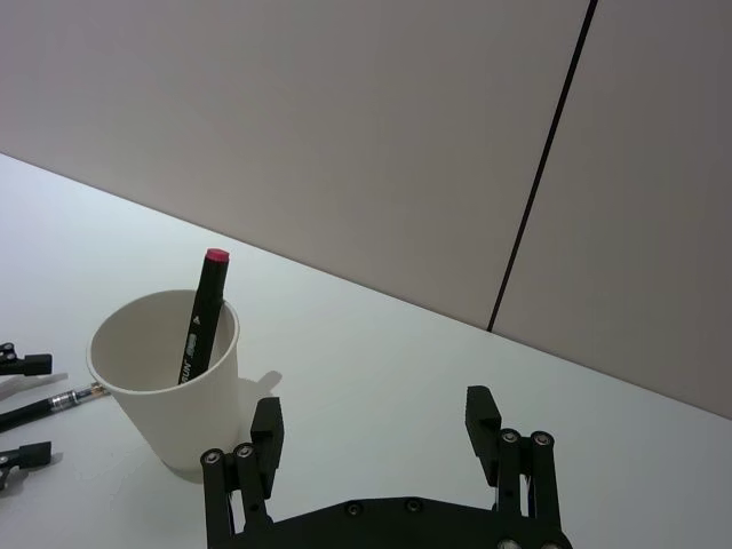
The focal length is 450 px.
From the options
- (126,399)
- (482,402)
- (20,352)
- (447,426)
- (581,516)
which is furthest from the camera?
(20,352)

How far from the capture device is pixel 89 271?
507 mm

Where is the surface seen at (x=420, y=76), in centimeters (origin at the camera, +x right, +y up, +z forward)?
(4.4, 14.9, 33.7)

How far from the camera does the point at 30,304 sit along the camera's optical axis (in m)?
0.467

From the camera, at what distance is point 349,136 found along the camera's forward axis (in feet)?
1.304

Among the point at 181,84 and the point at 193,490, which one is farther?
the point at 181,84

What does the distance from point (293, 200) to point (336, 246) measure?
0.067 metres

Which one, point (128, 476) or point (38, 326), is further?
point (38, 326)

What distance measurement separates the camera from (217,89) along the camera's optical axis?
43.9 centimetres

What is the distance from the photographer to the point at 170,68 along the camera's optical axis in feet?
1.483

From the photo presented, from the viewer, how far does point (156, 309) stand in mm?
312

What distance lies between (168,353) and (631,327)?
372 millimetres

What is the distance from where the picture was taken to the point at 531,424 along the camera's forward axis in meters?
0.374

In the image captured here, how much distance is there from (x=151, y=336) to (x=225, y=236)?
263mm

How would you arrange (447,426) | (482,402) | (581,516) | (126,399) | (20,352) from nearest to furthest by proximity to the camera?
1. (482,402)
2. (126,399)
3. (581,516)
4. (447,426)
5. (20,352)

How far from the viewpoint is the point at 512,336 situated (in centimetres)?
44.1

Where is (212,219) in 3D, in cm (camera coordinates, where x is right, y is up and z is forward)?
(-18.7, 7.0, 56.1)

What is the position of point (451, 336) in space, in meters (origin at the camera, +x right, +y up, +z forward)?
(0.088, -0.061, 0.445)

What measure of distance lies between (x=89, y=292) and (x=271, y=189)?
22.5 centimetres

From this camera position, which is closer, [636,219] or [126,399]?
[126,399]

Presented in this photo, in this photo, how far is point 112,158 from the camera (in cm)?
59.0

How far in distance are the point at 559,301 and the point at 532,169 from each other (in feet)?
0.410

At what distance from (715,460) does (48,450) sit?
1.666ft
